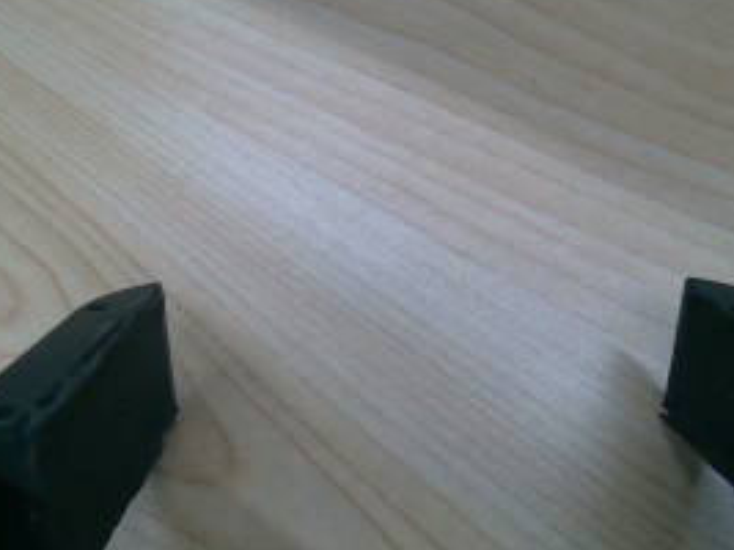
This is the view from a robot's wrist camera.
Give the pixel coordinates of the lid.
I don't see any lid in this image.
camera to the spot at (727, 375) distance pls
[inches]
around 2.9 inches
